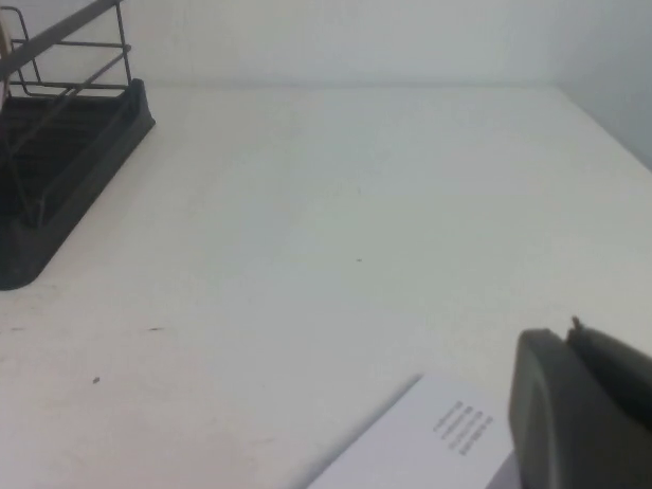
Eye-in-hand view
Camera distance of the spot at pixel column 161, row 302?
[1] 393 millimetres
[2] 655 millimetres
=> 1
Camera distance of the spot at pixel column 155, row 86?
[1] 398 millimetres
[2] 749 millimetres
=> 2
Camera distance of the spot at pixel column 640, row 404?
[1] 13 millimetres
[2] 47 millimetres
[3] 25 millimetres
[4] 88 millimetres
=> 4
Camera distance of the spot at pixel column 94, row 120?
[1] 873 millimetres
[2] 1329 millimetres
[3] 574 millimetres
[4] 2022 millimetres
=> 3
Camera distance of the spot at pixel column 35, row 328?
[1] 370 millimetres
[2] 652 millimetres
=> 1
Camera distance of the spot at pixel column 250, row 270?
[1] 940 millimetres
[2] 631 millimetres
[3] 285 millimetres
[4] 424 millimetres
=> 4
